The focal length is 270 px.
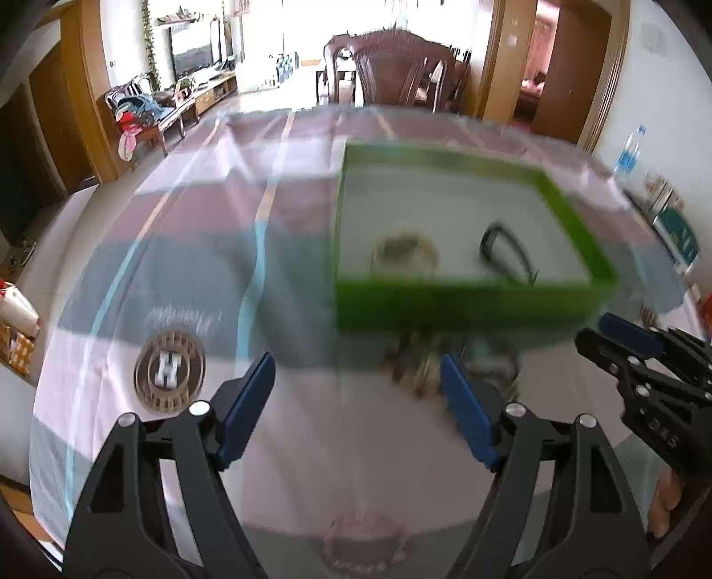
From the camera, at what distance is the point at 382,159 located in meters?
0.30

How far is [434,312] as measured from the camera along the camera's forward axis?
0.19m

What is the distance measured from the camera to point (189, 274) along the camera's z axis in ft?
0.83

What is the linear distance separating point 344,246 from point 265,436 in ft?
0.63

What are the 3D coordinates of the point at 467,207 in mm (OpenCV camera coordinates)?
(144, -97, 326)

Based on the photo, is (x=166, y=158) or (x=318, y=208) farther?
(x=166, y=158)

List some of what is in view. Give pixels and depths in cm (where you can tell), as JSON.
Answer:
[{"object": "green-walled box", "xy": [471, 307], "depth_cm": 18.9}, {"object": "cream watch", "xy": [405, 254], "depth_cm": 24.4}, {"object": "black watch", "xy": [507, 256], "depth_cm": 28.0}, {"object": "cloth", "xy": [169, 372], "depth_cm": 19.0}, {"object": "wooden chair", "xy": [392, 71], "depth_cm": 72.0}, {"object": "pink bead bracelet", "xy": [365, 548]}]

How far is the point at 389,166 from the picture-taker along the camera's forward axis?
1.018 feet

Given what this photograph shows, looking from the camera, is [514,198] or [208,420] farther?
[514,198]

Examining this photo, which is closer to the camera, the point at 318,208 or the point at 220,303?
the point at 220,303

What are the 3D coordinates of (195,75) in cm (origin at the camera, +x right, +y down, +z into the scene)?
(-232.8, -298.4, 256.3)

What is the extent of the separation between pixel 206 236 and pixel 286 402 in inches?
8.58

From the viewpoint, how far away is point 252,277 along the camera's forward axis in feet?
0.83

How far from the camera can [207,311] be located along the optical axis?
229 millimetres

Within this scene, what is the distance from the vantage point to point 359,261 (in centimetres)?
26.7

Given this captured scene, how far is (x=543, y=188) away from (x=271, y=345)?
0.38m

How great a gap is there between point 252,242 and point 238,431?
0.24 metres

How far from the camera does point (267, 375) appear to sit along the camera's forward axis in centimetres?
10.3
